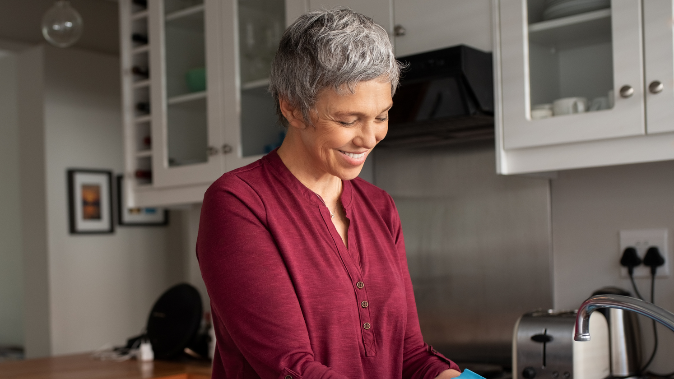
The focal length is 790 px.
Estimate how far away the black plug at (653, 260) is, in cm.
208.0
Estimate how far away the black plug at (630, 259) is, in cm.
211.9
